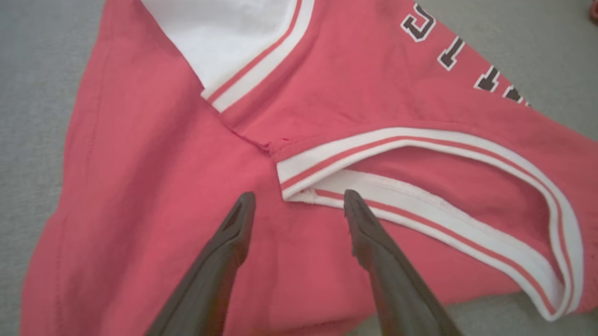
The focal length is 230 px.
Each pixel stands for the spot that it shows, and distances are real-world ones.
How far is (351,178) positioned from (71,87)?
0.18 metres

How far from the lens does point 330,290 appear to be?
10.4 cm

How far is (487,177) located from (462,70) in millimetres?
79

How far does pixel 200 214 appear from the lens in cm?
11.2

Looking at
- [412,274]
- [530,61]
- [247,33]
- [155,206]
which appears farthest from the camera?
[530,61]

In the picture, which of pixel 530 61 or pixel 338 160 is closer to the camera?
pixel 338 160

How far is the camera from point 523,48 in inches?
7.86

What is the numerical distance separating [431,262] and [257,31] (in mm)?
172

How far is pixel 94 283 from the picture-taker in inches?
3.79

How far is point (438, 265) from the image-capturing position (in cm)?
11.2

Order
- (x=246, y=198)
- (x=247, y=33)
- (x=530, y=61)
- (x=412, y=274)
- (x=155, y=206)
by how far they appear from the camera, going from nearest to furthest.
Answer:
(x=412, y=274) < (x=246, y=198) < (x=155, y=206) < (x=247, y=33) < (x=530, y=61)

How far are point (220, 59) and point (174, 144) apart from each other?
0.06 m

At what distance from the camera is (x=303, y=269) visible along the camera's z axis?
107 mm

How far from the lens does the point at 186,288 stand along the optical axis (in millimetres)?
61

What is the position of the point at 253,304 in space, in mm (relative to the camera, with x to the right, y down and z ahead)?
(-20, 56, 100)

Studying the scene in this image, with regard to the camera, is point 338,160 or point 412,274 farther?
point 338,160

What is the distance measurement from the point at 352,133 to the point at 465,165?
0.07 metres

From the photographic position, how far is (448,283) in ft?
0.36

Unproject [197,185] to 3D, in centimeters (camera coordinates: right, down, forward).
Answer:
(-5.3, 0.4, 11.8)

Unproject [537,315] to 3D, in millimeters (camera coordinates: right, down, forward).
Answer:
(132, 76, 117)

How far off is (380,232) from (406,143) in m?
0.07

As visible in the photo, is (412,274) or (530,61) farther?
(530,61)

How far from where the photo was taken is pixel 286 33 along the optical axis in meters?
0.15
